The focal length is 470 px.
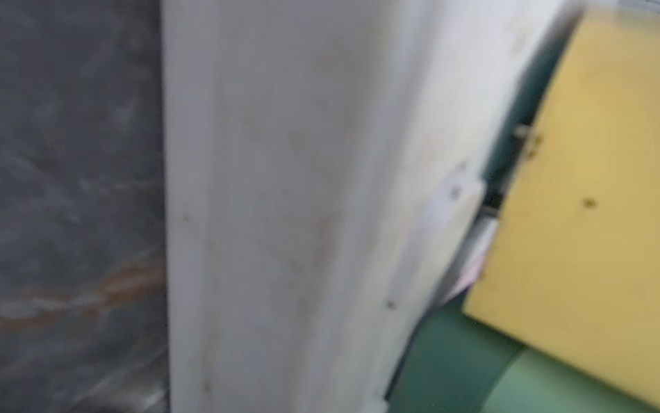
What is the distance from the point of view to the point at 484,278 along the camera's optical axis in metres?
0.073

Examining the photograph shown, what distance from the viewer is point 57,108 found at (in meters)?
0.041

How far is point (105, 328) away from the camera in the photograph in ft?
0.195

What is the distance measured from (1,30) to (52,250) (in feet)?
0.073

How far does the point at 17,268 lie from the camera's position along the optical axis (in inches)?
1.74

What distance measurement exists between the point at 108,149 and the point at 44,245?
0.012 metres

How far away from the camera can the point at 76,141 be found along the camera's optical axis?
0.145ft

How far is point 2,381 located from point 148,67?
38mm

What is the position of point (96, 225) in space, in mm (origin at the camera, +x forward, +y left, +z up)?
(51, 27, -2)

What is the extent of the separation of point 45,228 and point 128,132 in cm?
1.3

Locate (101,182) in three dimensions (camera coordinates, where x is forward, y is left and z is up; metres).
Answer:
(0.049, 0.026, 0.003)

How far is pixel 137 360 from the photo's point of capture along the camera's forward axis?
0.068 meters

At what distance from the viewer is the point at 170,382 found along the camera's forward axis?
79mm

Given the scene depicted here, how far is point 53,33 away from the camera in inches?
1.51

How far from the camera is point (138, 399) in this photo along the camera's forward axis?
73mm

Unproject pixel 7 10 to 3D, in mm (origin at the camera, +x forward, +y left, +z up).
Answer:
(34, 26, 15)
